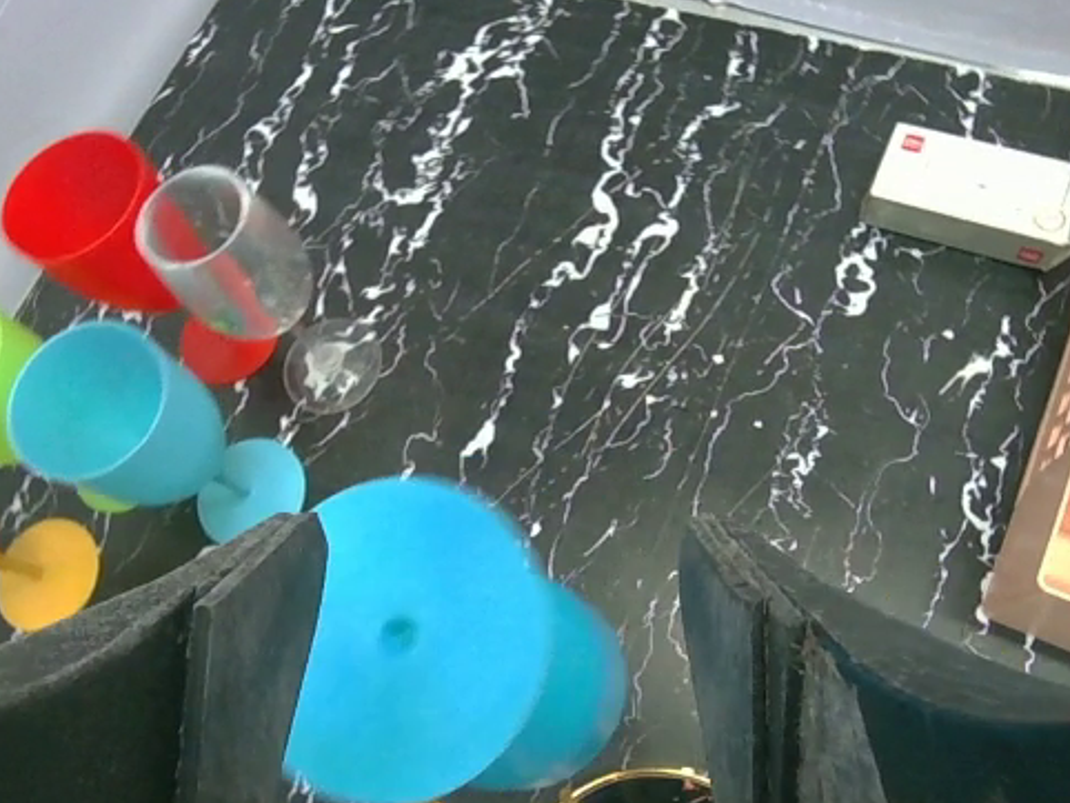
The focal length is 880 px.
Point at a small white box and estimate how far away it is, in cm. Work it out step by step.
Location: (982, 194)
Endpoints: (964, 249), (989, 144)
Size in pixels = sqrt((989 - 964)^2 + (249 - 144)^2) = 108 px
Physical size ≈ 6.3 cm
Distance = focal length * physical size / size in pixels = 880 * 6.3 / 108 = 51.3 cm
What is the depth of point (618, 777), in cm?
44.8
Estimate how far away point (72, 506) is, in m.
0.58
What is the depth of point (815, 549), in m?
0.49
